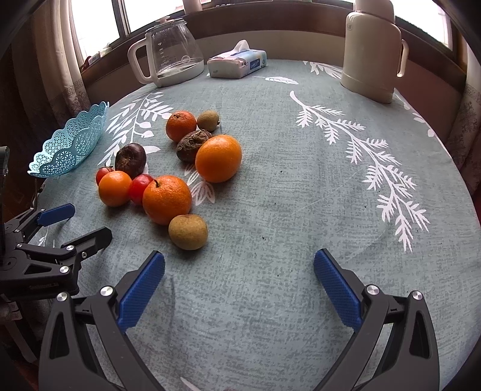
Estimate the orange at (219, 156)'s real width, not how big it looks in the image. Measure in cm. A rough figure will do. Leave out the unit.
4
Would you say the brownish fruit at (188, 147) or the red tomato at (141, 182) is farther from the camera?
brownish fruit
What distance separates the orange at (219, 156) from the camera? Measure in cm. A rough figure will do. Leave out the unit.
14
